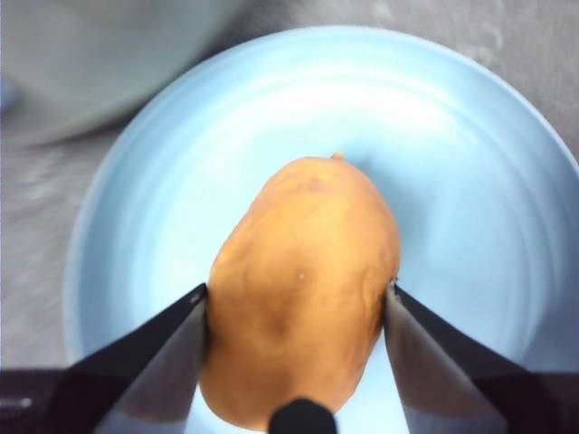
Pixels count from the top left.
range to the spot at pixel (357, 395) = 16.2 centimeters
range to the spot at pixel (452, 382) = 8.5 centimeters
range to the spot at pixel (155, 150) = 17.9 centimeters
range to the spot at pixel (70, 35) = 14.4 centimeters
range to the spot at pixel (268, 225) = 11.2 centimeters
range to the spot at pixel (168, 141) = 18.0 centimeters
